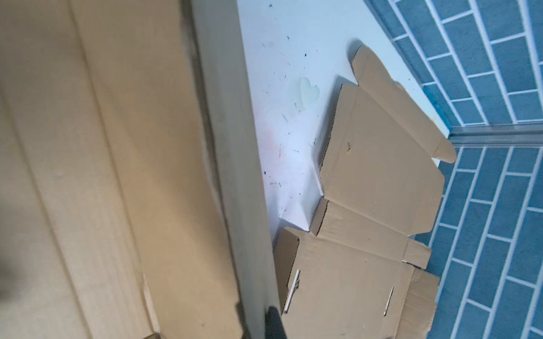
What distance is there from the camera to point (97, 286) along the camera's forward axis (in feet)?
0.600

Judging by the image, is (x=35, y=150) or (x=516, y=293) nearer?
(x=35, y=150)

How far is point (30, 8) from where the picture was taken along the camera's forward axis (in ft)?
0.515

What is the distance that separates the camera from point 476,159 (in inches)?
21.73

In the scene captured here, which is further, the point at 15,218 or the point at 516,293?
the point at 516,293

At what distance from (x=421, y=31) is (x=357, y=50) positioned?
13.5 cm

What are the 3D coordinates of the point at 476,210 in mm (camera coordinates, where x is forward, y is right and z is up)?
(512, 436, -83)

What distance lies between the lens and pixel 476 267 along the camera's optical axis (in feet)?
1.543

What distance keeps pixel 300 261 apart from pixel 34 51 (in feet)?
1.067

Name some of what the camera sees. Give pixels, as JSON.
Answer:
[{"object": "box", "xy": [229, 150]}]

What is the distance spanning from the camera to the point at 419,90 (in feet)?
1.487

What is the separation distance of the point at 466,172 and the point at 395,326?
0.366 meters

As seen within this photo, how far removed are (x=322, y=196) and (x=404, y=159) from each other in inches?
8.39

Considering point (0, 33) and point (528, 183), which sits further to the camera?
point (528, 183)

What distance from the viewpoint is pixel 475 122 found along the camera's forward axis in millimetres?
538

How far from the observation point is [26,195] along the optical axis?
0.157 meters

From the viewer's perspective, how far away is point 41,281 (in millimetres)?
162

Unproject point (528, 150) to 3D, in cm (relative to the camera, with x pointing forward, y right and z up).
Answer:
(49.2, 51.2, 3.5)
